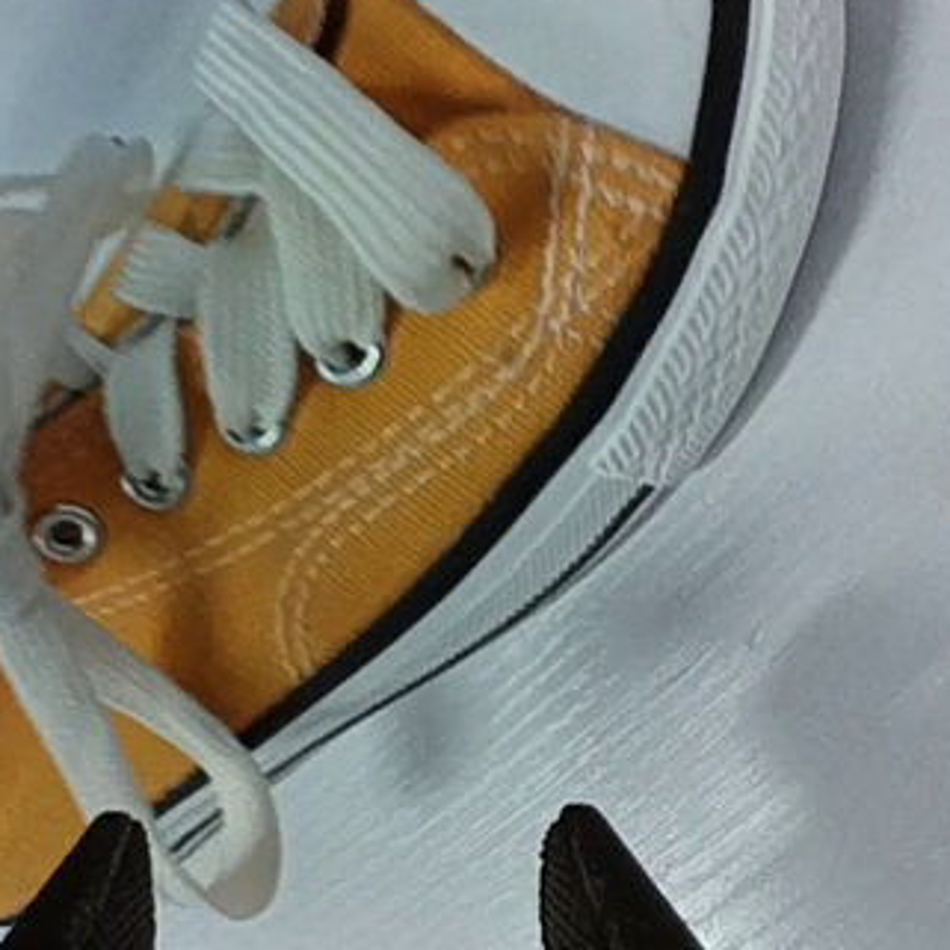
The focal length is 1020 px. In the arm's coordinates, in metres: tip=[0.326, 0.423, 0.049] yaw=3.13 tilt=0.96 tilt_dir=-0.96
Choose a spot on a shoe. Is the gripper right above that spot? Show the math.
Shoe: at (282, 409)
Going straight down, the gripper lands at: (590, 777)
Offset right in the picture ≈ -0.017 m
Offset up in the picture ≈ 0.049 m
Picture right, in the arm's axes = (cos(yaw), sin(yaw)) = (cos(3.13), sin(3.13)) = (-1.000, 0.012)
Picture up, in the arm's axes = (-sin(yaw), cos(yaw)) = (-0.012, -1.000)
Move = offset right * picture right + offset up * picture up = -0.017 * (-1.000, 0.012) + 0.049 * (-0.012, -1.000) = (0.016, -0.049) m
New position = tip + move = (0.326, 0.423) + (0.016, -0.049) = (0.342, 0.374) m
Length of the move = sqrt(0.016^2 + (-0.049)^2) = 0.052 m
Lined up (within 0.02 m)? 0.052 >= 0.02, so no
